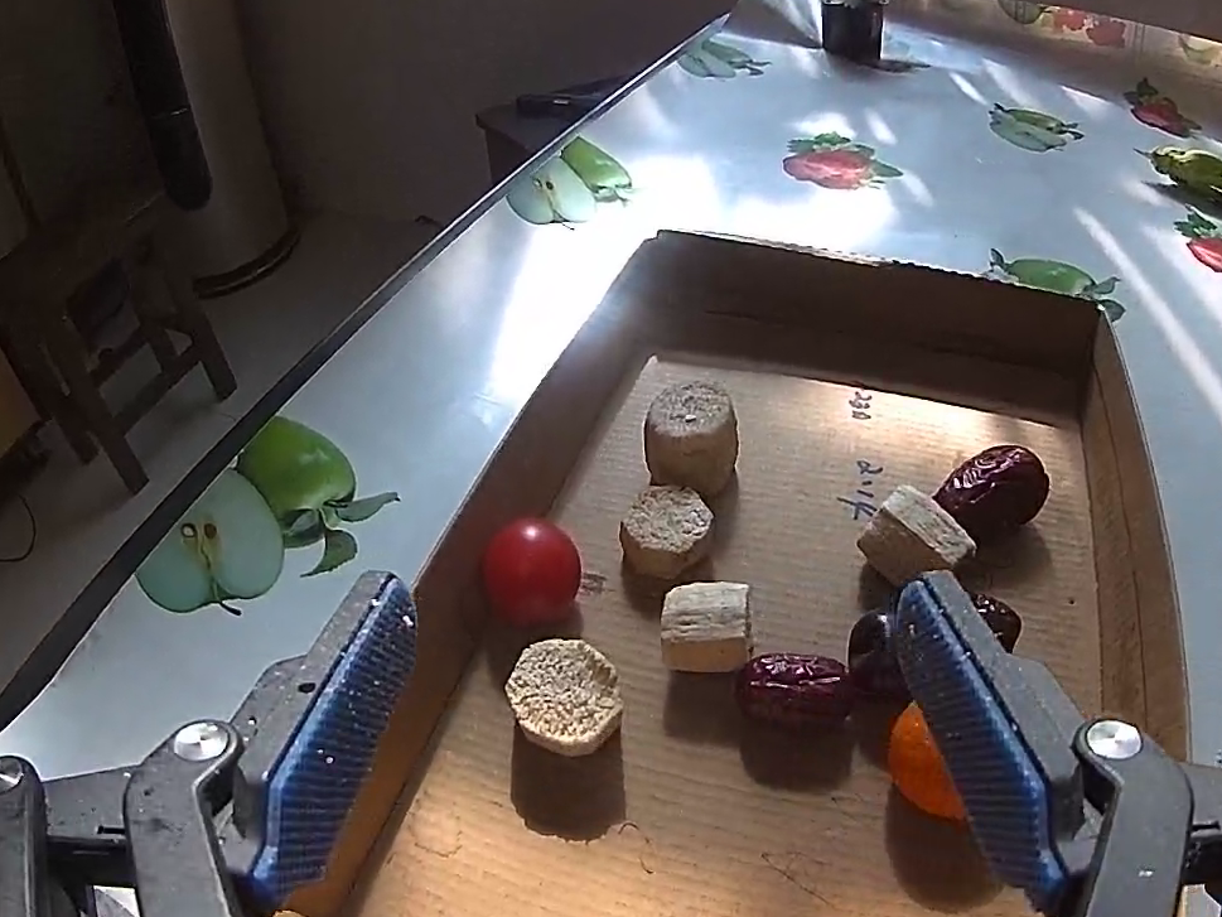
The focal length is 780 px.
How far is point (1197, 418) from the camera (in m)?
0.288
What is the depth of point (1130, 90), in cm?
60.1
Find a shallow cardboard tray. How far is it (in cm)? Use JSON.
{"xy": [573, 913], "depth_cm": 16.0}
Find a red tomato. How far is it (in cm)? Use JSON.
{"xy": [531, 566], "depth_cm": 21.7}
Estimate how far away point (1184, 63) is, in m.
0.575
